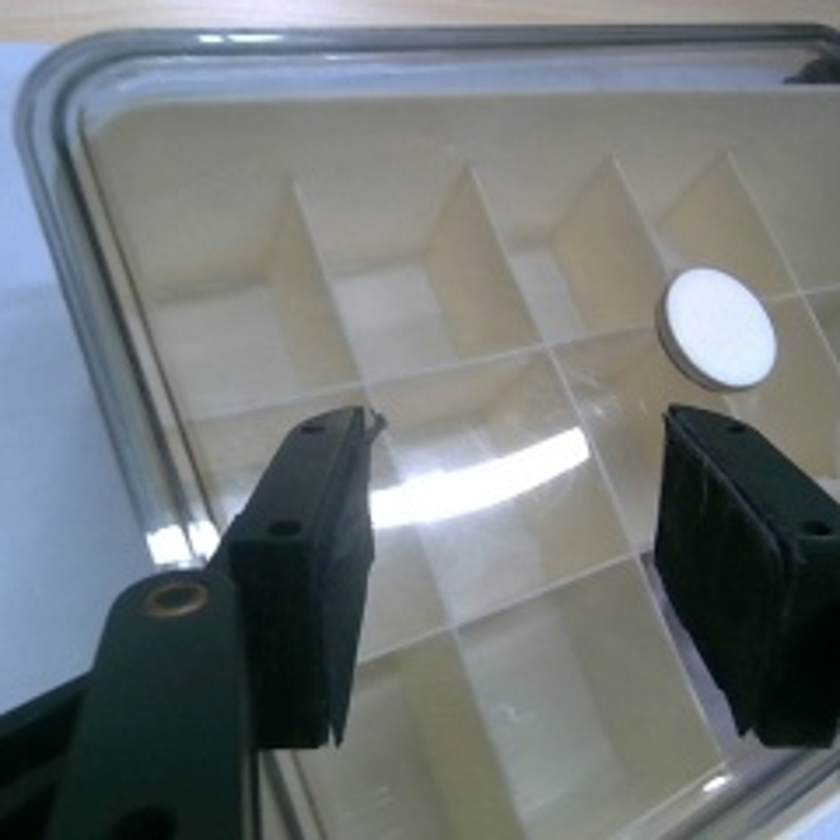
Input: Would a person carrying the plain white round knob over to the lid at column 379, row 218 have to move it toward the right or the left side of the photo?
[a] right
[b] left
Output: [b] left
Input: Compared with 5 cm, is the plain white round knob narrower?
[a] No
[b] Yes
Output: [b] Yes
